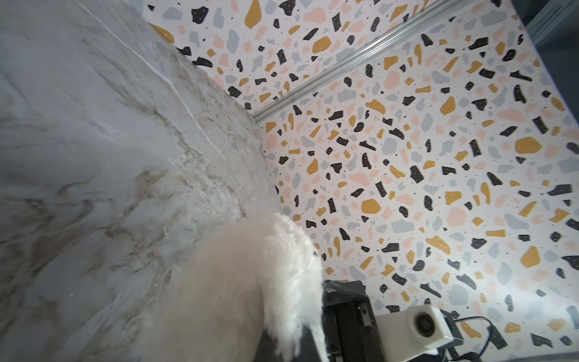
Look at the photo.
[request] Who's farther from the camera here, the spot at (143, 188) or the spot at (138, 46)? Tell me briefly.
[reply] Looks like the spot at (138, 46).
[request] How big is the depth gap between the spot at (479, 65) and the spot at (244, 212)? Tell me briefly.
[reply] It's 191mm deeper.
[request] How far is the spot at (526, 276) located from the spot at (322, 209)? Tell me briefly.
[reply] Roughly 630mm.
